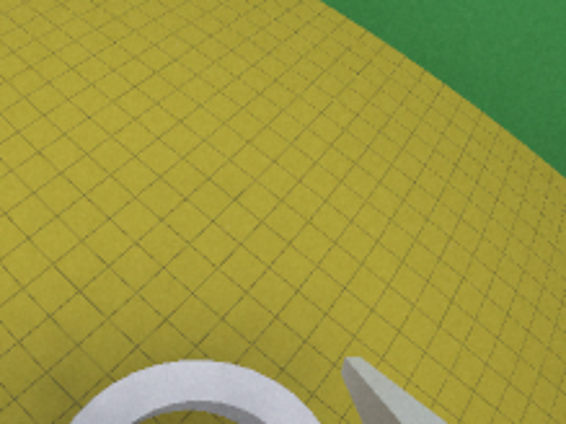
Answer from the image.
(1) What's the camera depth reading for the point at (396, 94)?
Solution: 13.7 inches.
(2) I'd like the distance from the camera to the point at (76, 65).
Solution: 11.0 inches.
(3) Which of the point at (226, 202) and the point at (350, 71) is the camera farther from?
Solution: The point at (350, 71).
